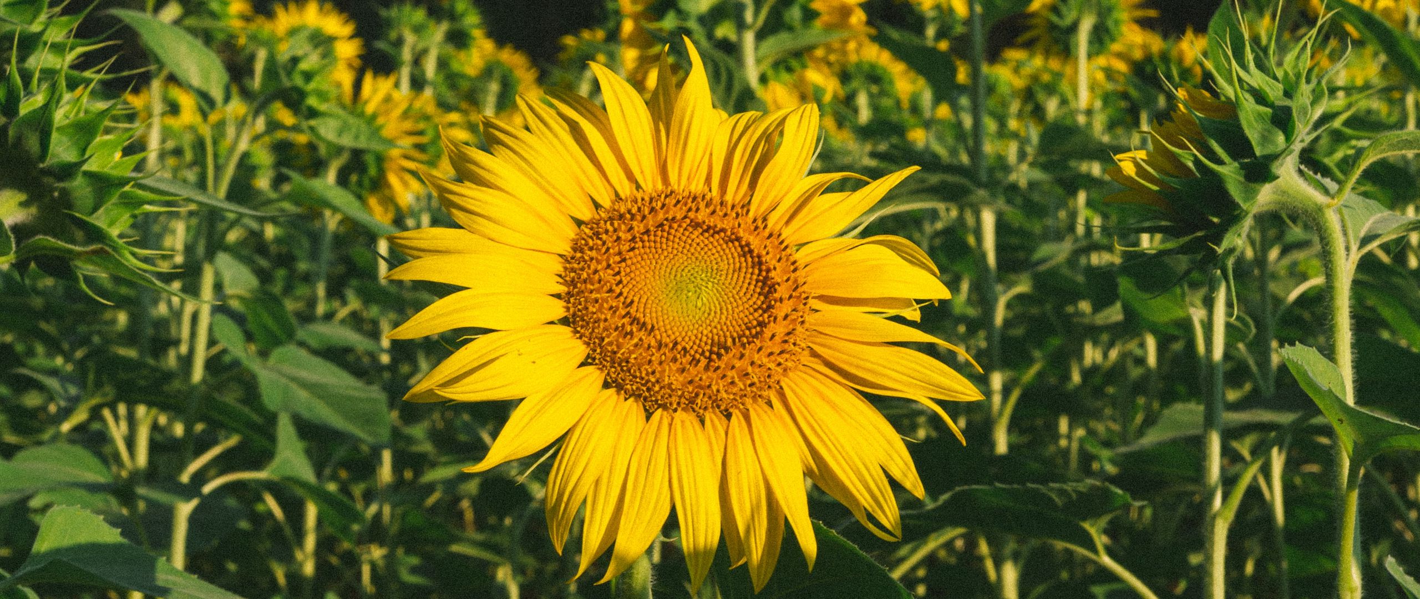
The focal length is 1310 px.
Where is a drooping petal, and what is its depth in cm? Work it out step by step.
Position in the image: (487, 270)
Edges: (391, 270), (561, 270)
Span in the image = 561 − 391 = 170 px
True span ≈ 6.9 cm
Distance from the camera = focal length × true span ÷ span in the image = 1310 × 6.9 ÷ 170 = 53.2 cm
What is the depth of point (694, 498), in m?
0.523
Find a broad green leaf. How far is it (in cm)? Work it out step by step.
Position in the image: (1034, 510)
Edges: (931, 510), (1132, 503)
Span in the image = √((1132 − 931)² + (510 − 503)²) = 201 px
True span ≈ 9.5 cm
Distance from the camera = focal length × true span ÷ span in the image = 1310 × 9.5 ÷ 201 = 61.9 cm
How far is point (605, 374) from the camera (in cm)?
55.0
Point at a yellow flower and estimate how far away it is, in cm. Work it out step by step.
Position in the image: (398, 132)
Edges: (391, 74), (394, 220)
Span in the image = √((394 − 391)² + (220 − 74)²) = 146 px
True span ≈ 13.8 cm
Distance from the camera = focal length × true span ÷ span in the image = 1310 × 13.8 ÷ 146 = 123.8 cm
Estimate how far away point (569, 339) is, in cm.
55.0
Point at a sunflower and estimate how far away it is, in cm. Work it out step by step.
Position in the image: (679, 318)
Edges: (449, 152), (922, 493)
Span in the image = √((922 − 449)² + (493 − 152)²) = 583 px
True span ≈ 24.5 cm
Distance from the camera = focal length × true span ÷ span in the image = 1310 × 24.5 ÷ 583 = 55.1 cm
